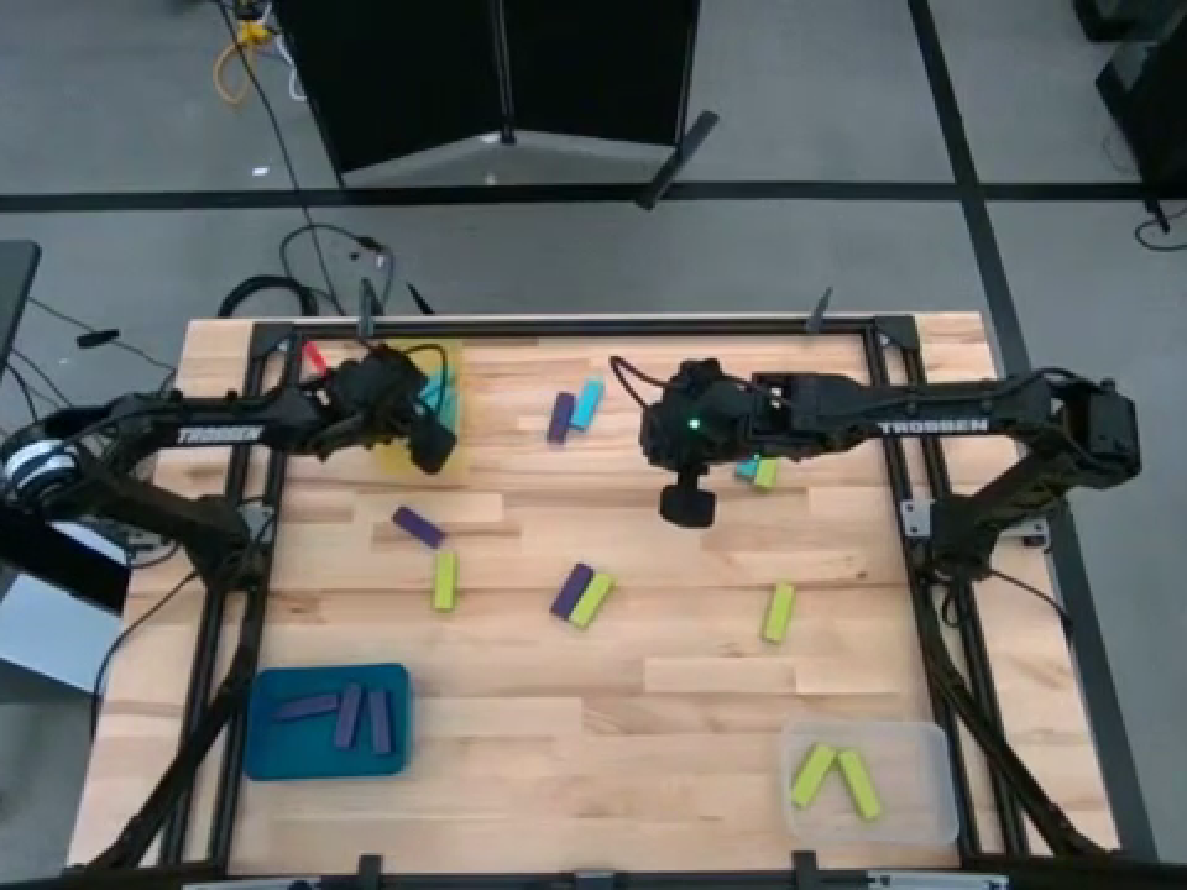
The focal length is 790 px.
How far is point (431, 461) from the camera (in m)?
1.003
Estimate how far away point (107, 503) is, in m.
0.748
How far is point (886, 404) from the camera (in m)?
0.718
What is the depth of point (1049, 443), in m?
0.674
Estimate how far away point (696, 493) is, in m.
0.878
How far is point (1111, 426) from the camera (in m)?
0.676
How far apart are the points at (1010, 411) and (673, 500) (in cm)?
34.1
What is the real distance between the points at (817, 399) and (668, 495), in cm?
20.6
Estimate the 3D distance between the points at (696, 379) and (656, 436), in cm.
9.4
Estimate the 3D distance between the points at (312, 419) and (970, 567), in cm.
76.7
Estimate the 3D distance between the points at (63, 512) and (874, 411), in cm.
72.7
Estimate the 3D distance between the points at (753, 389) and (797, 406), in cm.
5.2
